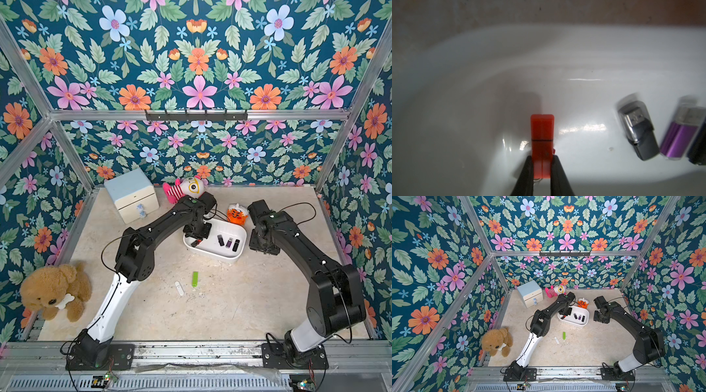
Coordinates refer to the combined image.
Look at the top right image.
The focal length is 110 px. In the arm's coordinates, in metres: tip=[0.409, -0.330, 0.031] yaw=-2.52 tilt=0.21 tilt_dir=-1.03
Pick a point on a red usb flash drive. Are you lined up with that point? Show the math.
Red usb flash drive: pixel (542, 130)
Going straight down, the gripper lands at: (545, 160)
Error right in the picture ~ -0.003 m
Error up in the picture ~ 0.032 m
Picture right, in the arm's axes = (cos(yaw), sin(yaw)) = (cos(-2.52), sin(-2.52)) = (-0.813, -0.582)
Picture up, in the arm's axes = (-sin(yaw), cos(yaw)) = (0.582, -0.813)
Move = error right * picture right + error up * picture up = -0.003 * (-0.813, -0.582) + 0.032 * (0.582, -0.813) = (0.021, -0.024) m
Target = tip + move = (0.409, -0.330) + (0.021, -0.024) = (0.430, -0.354) m
Length of the move = sqrt(0.021**2 + (-0.024)**2) = 0.032 m
Lined up (within 0.02 m)? 0.032 >= 0.02, so no
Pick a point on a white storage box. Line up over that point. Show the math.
White storage box: pixel (561, 50)
Going straight down, the gripper lands at: (545, 160)
Error right in the picture ~ 0.013 m
Error up in the picture ~ 0.084 m
Picture right, in the arm's axes = (cos(yaw), sin(yaw)) = (cos(-2.52), sin(-2.52)) = (-0.813, -0.582)
Picture up, in the arm's axes = (-sin(yaw), cos(yaw)) = (0.582, -0.813)
Move = error right * picture right + error up * picture up = 0.013 * (-0.813, -0.582) + 0.084 * (0.582, -0.813) = (0.038, -0.076) m
Target = tip + move = (0.409, -0.330) + (0.038, -0.076) = (0.447, -0.406) m
Length of the move = sqrt(0.038**2 + (-0.076)**2) = 0.085 m
Lined up to begin with (within 0.02 m)? 0.085 >= 0.02, so no
